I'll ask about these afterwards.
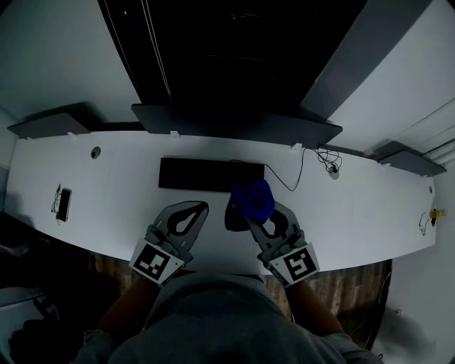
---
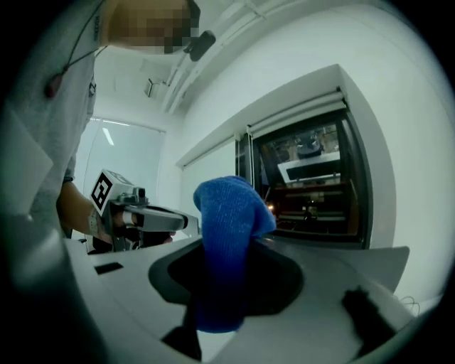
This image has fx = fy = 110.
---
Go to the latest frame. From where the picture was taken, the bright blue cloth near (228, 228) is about 7.5 cm away.
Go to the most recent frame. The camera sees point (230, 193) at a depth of 8.2 cm.
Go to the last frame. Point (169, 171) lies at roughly 157.3 cm from the camera.
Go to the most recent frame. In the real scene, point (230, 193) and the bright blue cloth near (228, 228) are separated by 2.6 cm, point to point.
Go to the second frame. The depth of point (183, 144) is 147.2 cm.
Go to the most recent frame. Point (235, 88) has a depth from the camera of 73.4 cm.
